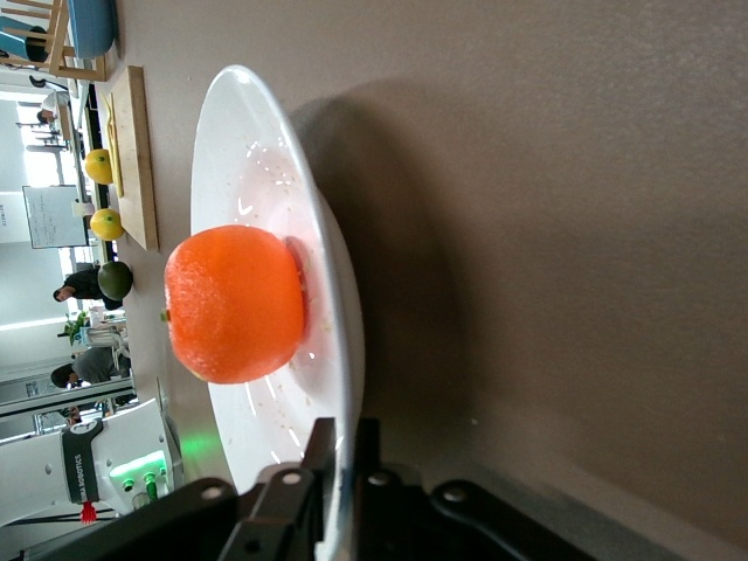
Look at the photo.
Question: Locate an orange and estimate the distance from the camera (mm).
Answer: [234, 303], 181 mm

